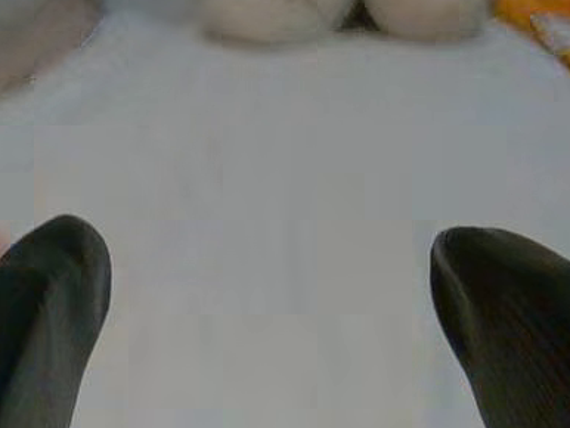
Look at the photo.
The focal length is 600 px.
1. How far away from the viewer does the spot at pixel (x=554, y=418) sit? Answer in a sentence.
Looking through the camera, the spot at pixel (x=554, y=418) is about 7.3cm away.
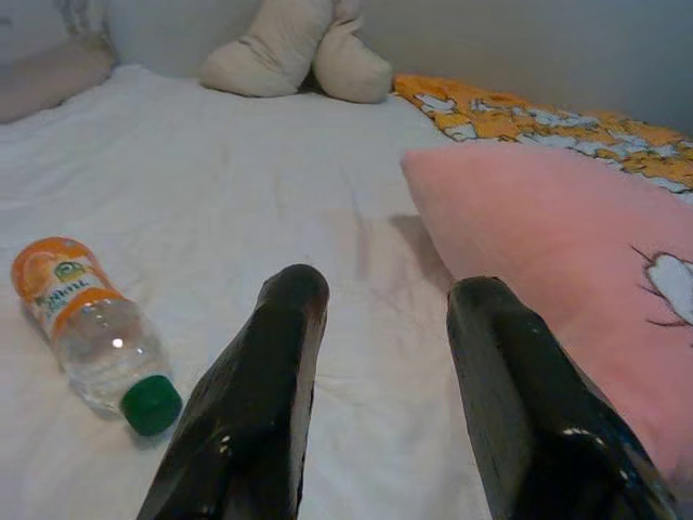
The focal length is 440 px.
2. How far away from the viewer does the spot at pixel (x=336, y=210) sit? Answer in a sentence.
Looking through the camera, the spot at pixel (x=336, y=210) is about 55.9cm away.
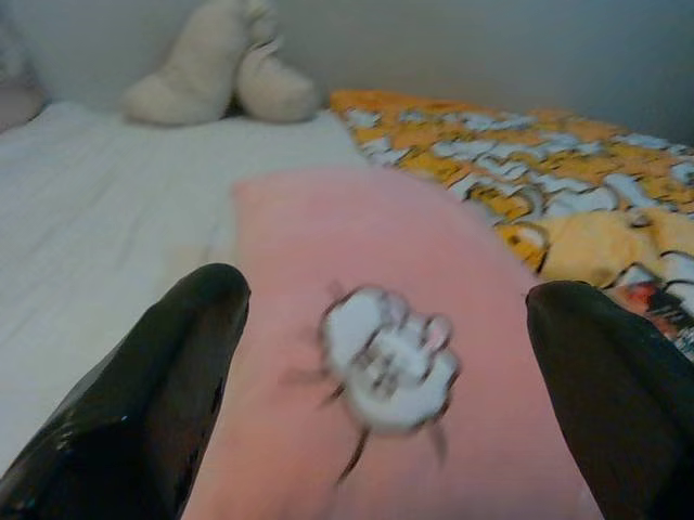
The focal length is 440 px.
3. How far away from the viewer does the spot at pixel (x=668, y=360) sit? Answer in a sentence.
Looking through the camera, the spot at pixel (x=668, y=360) is about 6.7cm away.
